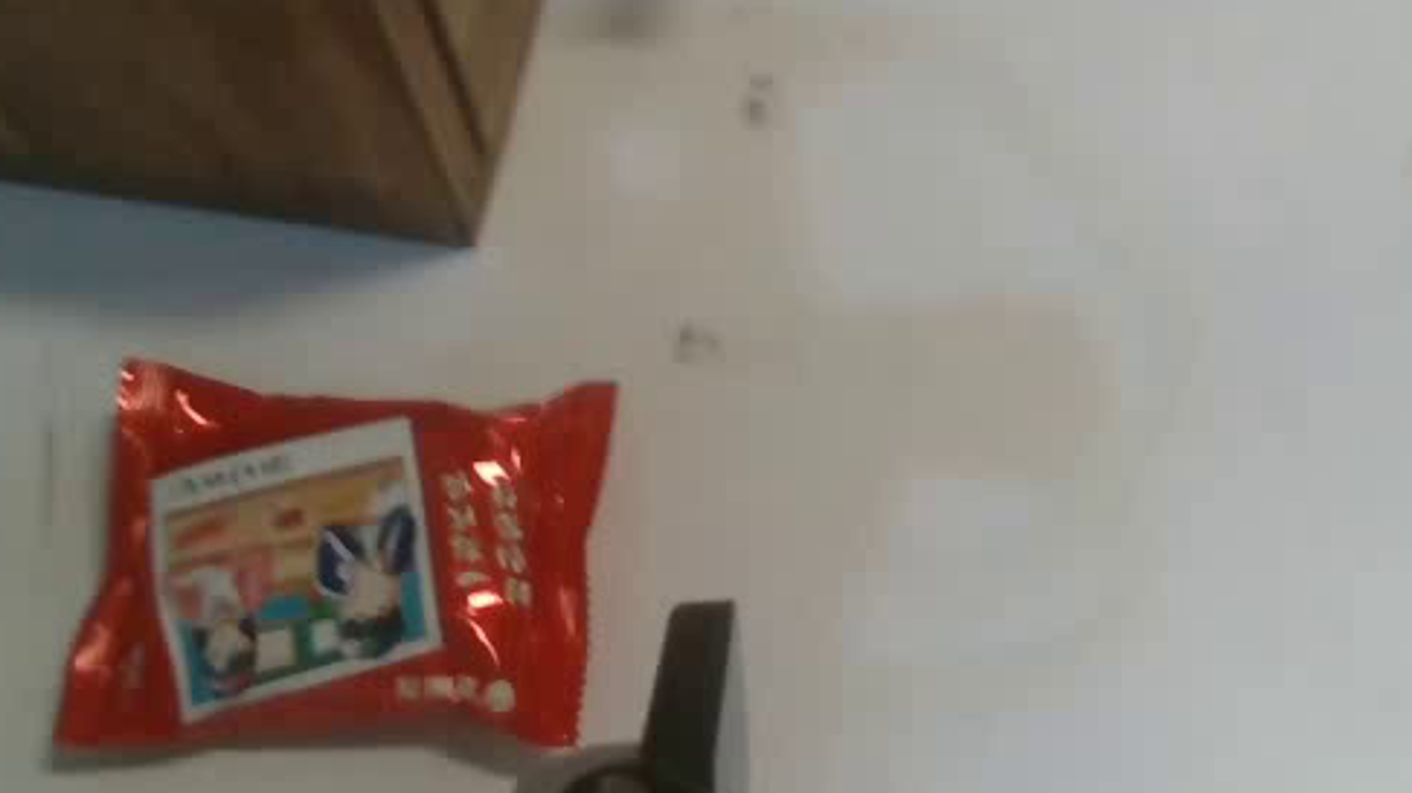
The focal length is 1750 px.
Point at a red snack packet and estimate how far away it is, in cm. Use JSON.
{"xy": [326, 564], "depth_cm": 38.2}
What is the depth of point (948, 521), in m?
0.41
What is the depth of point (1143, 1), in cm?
47.5
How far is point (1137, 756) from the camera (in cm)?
39.1
